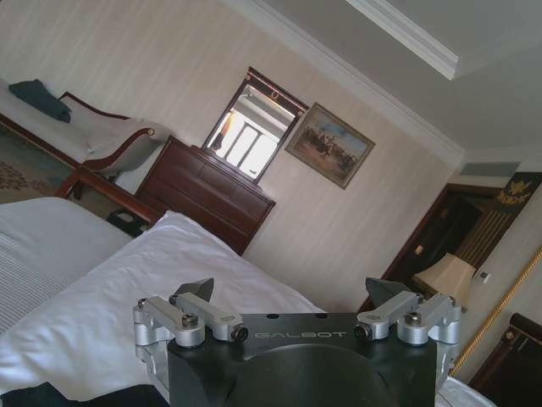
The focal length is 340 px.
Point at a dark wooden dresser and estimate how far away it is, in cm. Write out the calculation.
Location: (189, 182)
Edges: (154, 165), (258, 226)
Span in pixels = sqrt((258 - 154)^2 + (226 - 165)^2) = 121 px
Actual span ≈ 110.6 cm
Depth = focal length * actual span / span in pixels = 340 * 110.6 / 121 = 310.8 cm
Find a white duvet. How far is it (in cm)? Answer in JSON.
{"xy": [72, 343], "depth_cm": 56.8}
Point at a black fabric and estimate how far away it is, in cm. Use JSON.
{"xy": [32, 92], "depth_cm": 296.5}
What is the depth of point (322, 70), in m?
3.466
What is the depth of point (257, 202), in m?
3.141
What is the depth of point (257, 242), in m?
3.647
